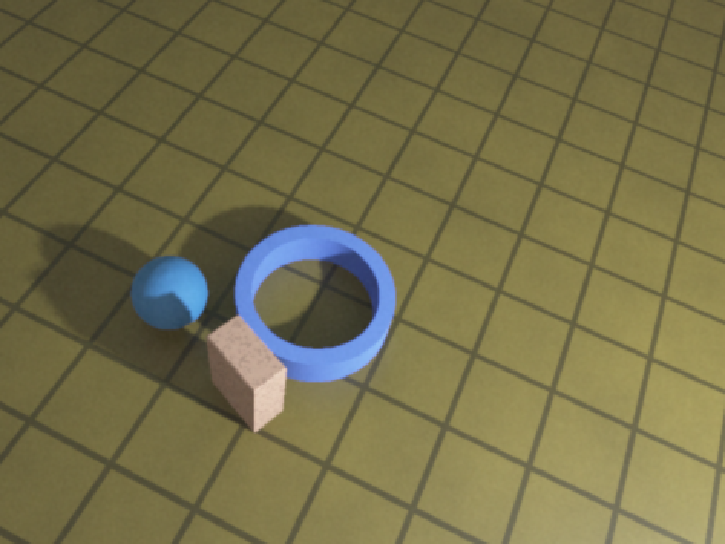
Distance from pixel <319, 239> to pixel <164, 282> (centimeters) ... 10.1
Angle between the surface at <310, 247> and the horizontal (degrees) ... 90
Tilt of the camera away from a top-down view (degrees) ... 33
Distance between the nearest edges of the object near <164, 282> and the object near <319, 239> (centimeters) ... 1.6
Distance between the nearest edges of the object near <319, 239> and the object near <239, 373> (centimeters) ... 0.9
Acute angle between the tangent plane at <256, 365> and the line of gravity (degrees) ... 90
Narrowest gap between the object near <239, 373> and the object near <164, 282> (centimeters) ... 3.1
